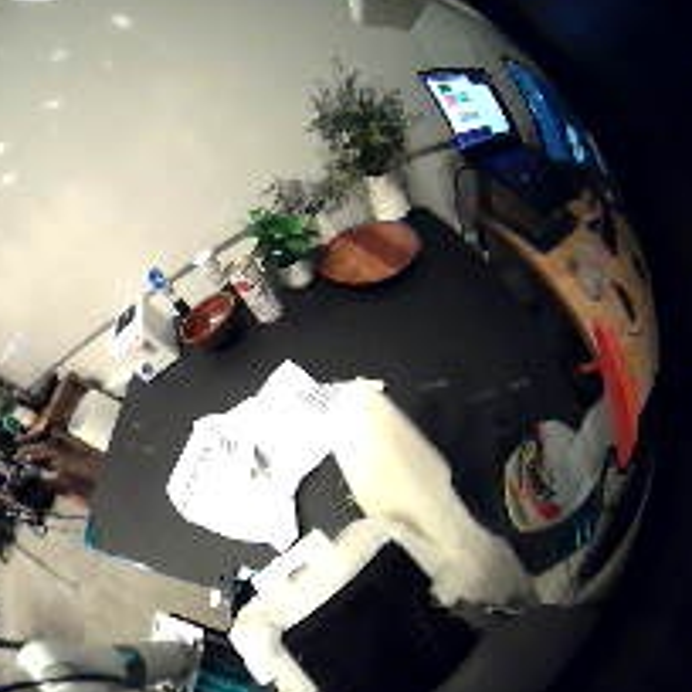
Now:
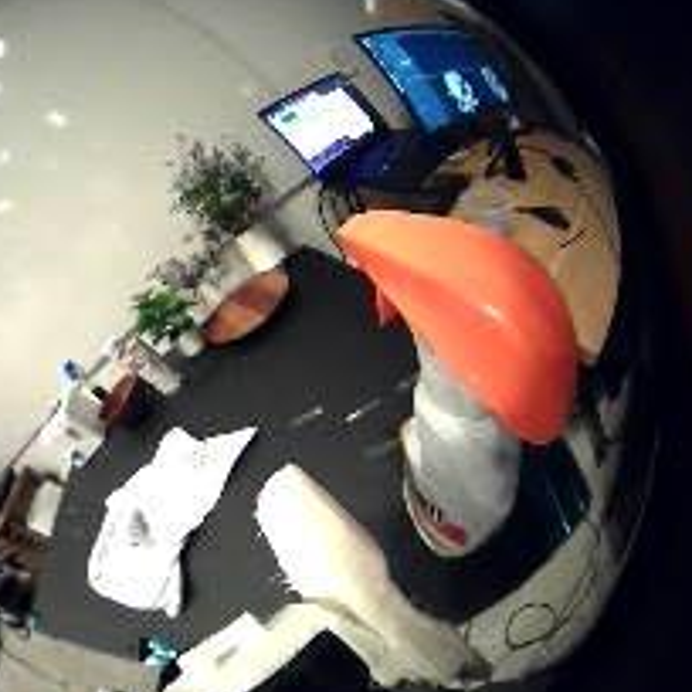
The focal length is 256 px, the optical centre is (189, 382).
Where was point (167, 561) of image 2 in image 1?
[277, 497]
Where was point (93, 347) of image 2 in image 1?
[173, 257]
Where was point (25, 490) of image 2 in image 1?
[68, 395]
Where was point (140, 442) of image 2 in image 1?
[231, 367]
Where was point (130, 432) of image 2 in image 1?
[211, 354]
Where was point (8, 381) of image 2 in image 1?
[68, 283]
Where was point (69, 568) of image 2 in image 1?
[138, 486]
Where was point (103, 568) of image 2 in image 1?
[192, 493]
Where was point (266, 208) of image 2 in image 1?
[394, 157]
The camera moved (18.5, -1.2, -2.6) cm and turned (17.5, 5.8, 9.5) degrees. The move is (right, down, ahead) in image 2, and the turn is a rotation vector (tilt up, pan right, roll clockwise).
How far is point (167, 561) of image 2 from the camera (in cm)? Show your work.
Match in image 1: (277, 497)
Lens distortion: too large to triangulate
Depth ≈ 34.4 cm
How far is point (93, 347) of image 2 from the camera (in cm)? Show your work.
Match in image 1: (173, 257)
Lens distortion: too large to triangulate
Depth ≈ 100.5 cm
